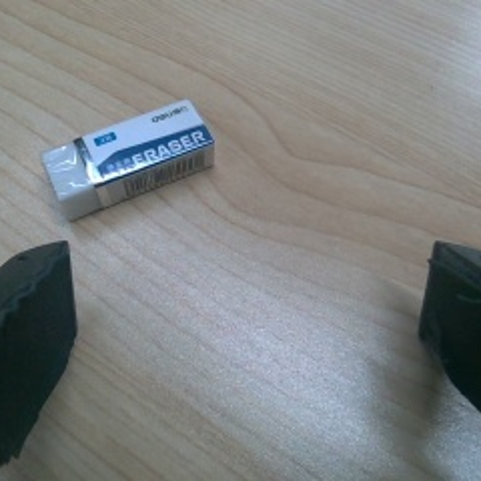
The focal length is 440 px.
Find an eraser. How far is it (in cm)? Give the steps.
Position in the image: (117, 163)
Opposite edges: (52, 188), (205, 128)
Apparent size = √((205 − 52)² + (188 − 128)²) = 164 px
Physical size ≈ 4.4 cm
Depth = focal length × physical size / apparent size = 440 × 4.4 / 164 = 11.8 cm
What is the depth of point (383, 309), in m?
0.106
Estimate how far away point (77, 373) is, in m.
0.099
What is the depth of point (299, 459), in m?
0.091
